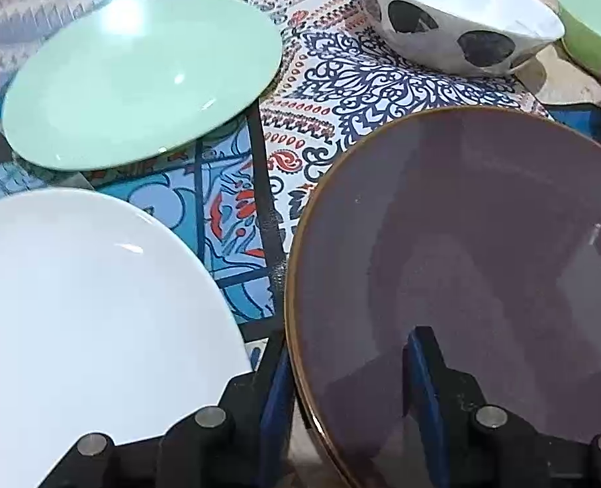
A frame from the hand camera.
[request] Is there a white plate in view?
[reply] yes
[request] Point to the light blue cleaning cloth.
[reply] not in the image
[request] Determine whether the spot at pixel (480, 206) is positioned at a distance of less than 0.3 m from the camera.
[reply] yes
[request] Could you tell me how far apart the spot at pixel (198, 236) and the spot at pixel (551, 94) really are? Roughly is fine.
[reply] about 0.23 m
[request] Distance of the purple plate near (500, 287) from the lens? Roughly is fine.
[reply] about 0.14 m
